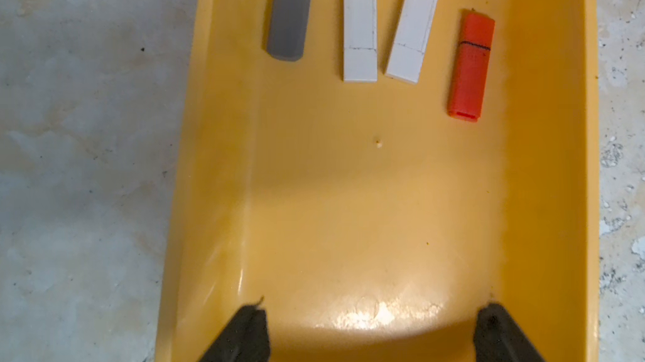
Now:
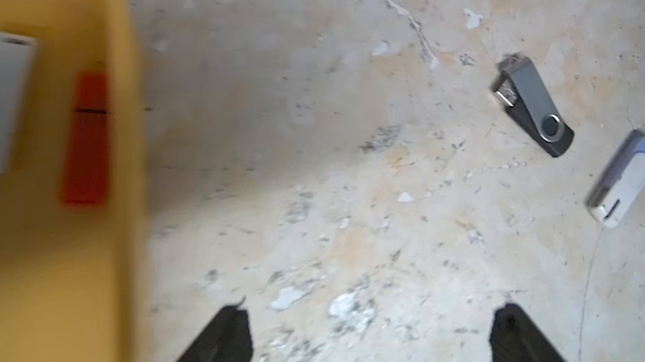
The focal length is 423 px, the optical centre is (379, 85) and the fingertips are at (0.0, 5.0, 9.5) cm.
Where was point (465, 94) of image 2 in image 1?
out of view
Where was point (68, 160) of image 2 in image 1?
[451, 80]
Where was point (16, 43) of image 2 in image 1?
out of view
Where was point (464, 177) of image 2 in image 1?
out of view
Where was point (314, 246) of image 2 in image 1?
[622, 190]
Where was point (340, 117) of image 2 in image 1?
out of view
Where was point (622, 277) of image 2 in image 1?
out of view
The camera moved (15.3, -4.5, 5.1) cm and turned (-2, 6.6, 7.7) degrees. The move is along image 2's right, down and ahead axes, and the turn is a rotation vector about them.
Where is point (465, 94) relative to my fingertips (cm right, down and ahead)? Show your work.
Same point in image 1: out of view, so can't triangulate
Estimated depth: about 24.4 cm
Right of the camera = (x - centre x) * depth / focal length = (465 - 379) * 24.4 / 423 = 5.0 cm
Down from the camera = (y - centre y) * depth / focal length = (94 - 85) * 24.4 / 423 = 0.5 cm
Offset = (right, down, depth) - fingertips = (5.0, 0.5, 24.4) - (0.0, 5.0, 9.5) = (5.0, -4.5, 14.9) cm
Between the fingers? no
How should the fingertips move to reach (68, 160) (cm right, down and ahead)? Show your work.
Same point in image 1: (451, 80)
Lens distortion: small
Corrected for the turn = (451, 80) rotated by (2, -6.6, -7.7) degrees = (400, 59)
Shift in x = 400 - 68 = 332 px
Pixels from centre = 400 - 379 = 21 px
Depth = (focal length * move right - pixels from centre * move ahead) / shift = (423 * 15.3 - 21 * 5.1) / 332 = (6471.9 - 107.1) / 332 = 6364.8 / 332 = 19.2 cm
Right of the camera: about -14.1 cm
Down from the camera: about 3.2 cm
Offset = (right, down, depth) - fingertips = (-14.1, 3.2, 19.2) - (0.0, 5.0, 9.5) = (-14.1, -1.8, 9.7) cm
Between the fingers? no
